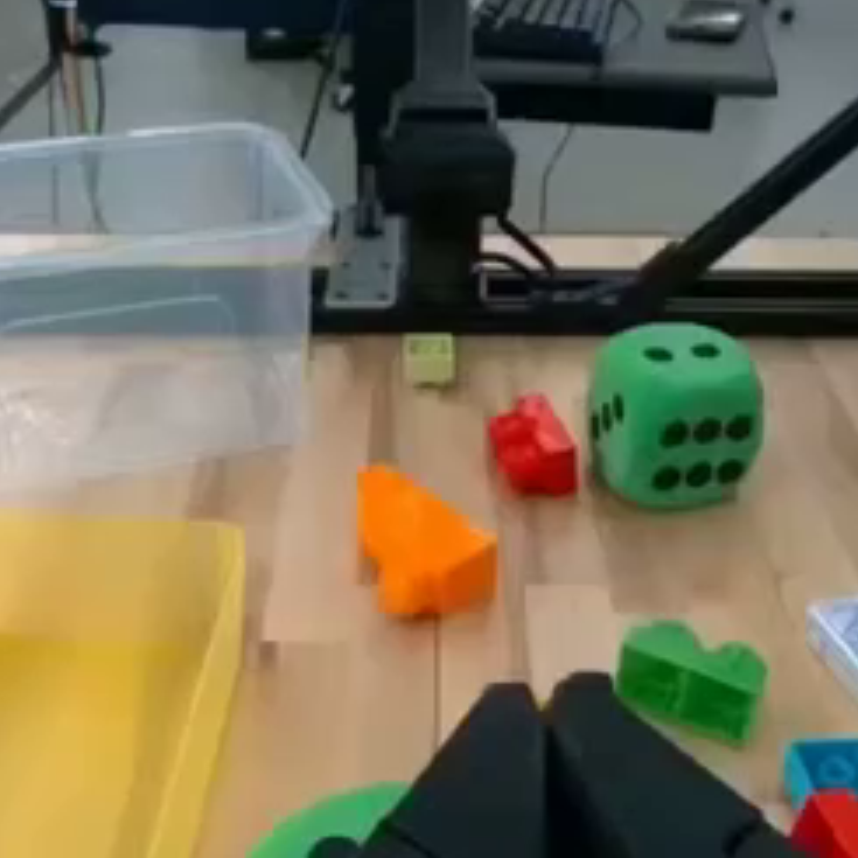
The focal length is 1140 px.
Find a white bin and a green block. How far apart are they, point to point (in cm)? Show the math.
White bin: at (75, 267), depth ≈ 57.5 cm
Green block: at (674, 404), depth ≈ 59.6 cm
Difference in the image plane ≈ 31.5 cm
Depth difference = 59.6 − 57.5 = 2.1 cm
Distance = √(difference in the image plane² + depth difference²) = √(31.5² + 2.1²) = 31.6 cm
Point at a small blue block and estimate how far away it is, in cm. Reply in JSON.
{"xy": [828, 761], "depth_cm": 46.6}
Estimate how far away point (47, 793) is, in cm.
48.0
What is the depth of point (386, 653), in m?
0.549
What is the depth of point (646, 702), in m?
0.517
